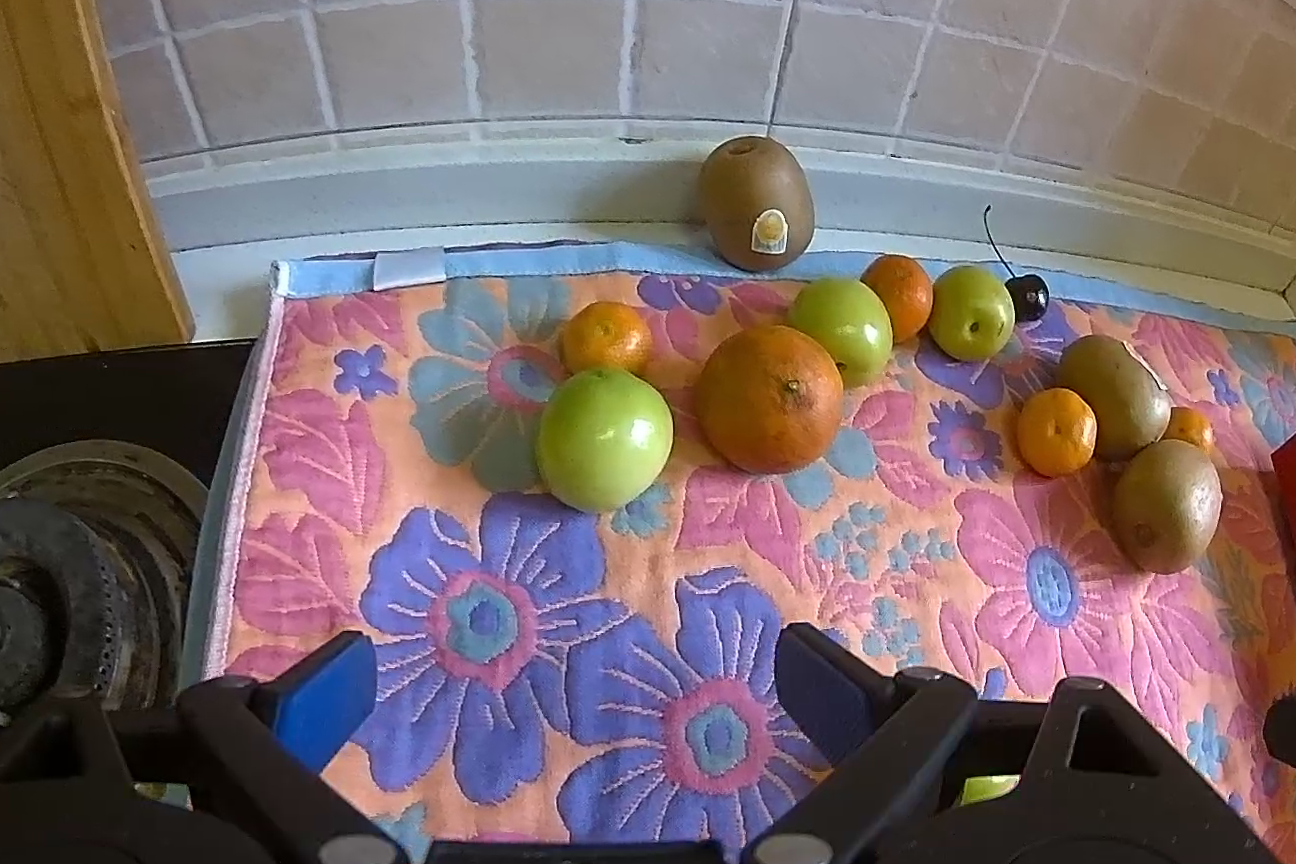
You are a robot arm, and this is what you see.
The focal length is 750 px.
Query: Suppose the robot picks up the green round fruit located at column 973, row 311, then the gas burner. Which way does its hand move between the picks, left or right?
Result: left
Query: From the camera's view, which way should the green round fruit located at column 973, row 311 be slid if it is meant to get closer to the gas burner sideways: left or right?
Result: left
